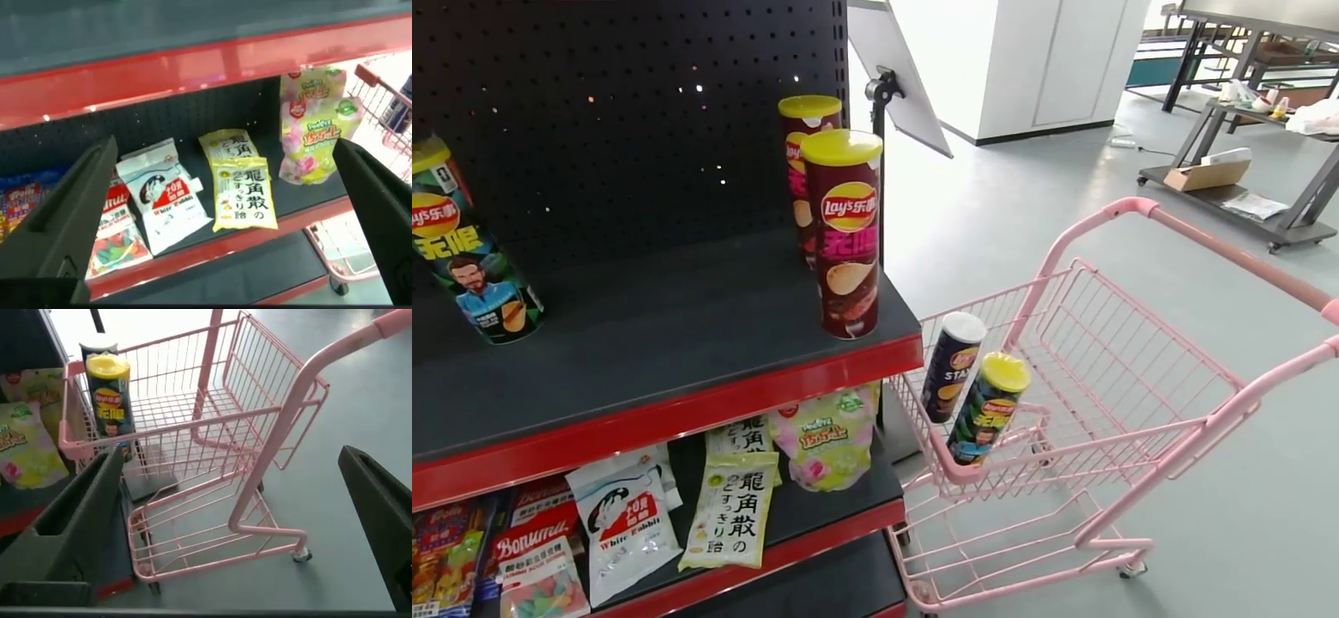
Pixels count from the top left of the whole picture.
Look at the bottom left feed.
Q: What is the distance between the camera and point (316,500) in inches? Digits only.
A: 50.9
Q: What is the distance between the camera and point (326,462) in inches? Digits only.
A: 56.2
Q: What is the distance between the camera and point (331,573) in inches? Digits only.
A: 42.3
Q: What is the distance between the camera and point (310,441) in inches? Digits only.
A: 59.9
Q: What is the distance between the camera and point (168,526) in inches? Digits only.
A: 46.3
